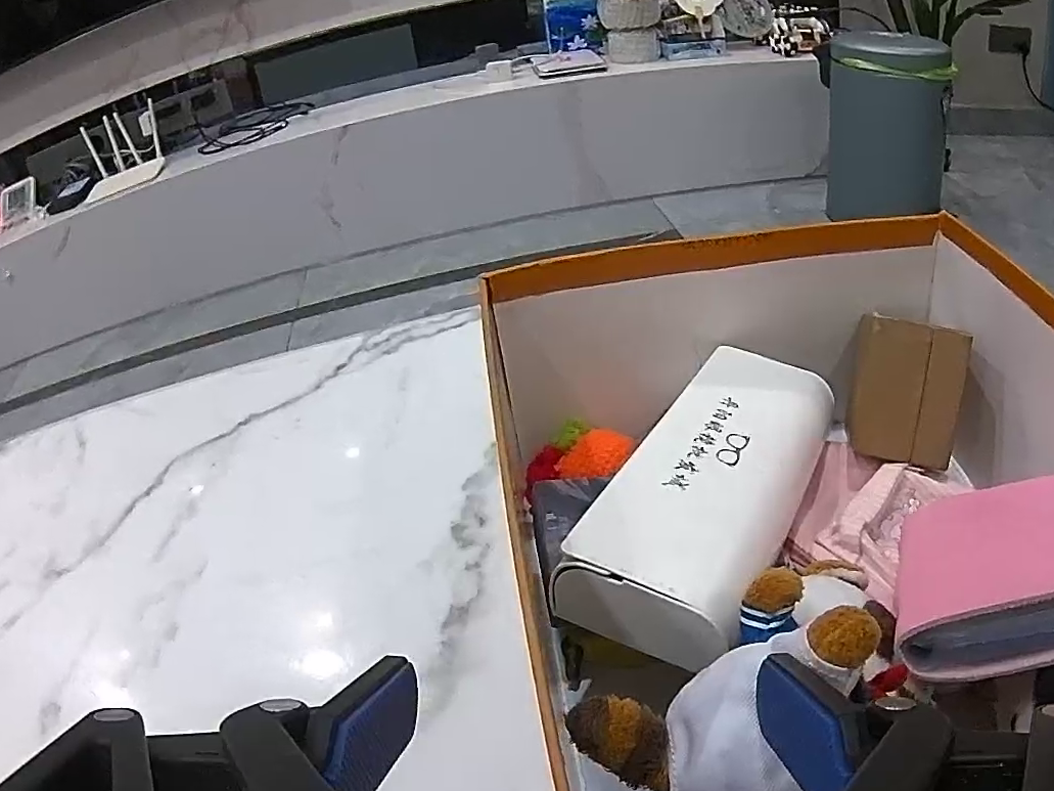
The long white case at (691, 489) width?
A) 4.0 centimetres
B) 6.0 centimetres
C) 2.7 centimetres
B)
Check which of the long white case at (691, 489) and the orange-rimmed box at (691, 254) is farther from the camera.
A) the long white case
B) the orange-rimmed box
B)
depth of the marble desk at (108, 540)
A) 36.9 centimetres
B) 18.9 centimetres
A)
